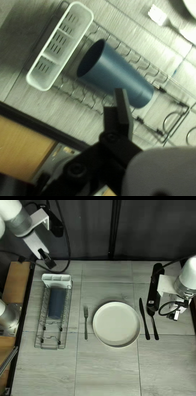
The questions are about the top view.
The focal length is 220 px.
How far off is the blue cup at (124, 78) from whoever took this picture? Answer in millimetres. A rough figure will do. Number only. 413
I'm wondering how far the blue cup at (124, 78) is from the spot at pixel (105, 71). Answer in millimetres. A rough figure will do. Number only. 42
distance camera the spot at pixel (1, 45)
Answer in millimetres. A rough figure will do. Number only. 436
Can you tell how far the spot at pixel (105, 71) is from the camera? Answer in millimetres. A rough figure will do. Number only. 395
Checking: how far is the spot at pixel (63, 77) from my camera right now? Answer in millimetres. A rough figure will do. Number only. 482
